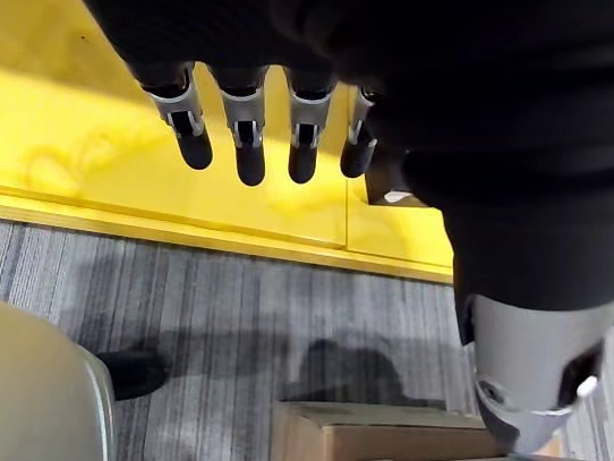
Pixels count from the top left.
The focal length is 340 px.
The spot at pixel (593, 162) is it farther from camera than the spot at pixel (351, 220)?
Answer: no
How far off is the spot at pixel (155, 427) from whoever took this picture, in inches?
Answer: That's 18.7in.
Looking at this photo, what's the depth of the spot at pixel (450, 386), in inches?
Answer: The spot at pixel (450, 386) sits about 24.7in away.
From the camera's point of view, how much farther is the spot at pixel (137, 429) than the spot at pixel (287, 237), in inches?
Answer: Close to 3.4in.
